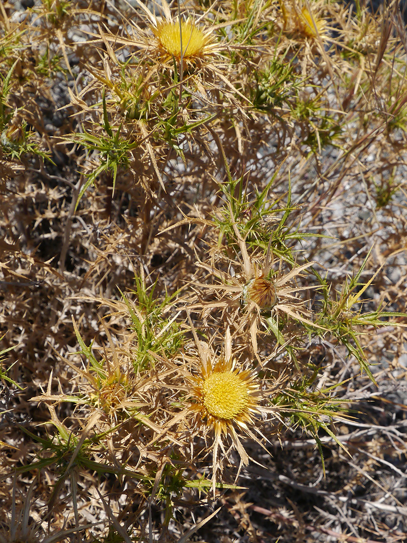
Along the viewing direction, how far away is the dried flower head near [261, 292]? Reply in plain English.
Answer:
Relative to the camera, the dried flower head near [261, 292] sits at a depth of 8.7 inches.
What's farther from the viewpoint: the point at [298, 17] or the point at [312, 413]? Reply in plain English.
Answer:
When the point at [298, 17] and the point at [312, 413] are compared by camera distance, the farther is the point at [298, 17].
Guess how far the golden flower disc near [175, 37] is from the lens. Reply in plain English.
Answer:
The scene depth at the golden flower disc near [175, 37] is 9.6 inches.
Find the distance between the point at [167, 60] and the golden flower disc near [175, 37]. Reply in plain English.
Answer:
The Euclidean distance from the point at [167, 60] to the golden flower disc near [175, 37] measures 0.4 inches.
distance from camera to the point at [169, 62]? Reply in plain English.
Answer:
The distance between the lens and the point at [169, 62] is 9.7 inches.
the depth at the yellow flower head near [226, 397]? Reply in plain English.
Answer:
The scene depth at the yellow flower head near [226, 397] is 9.0 inches.
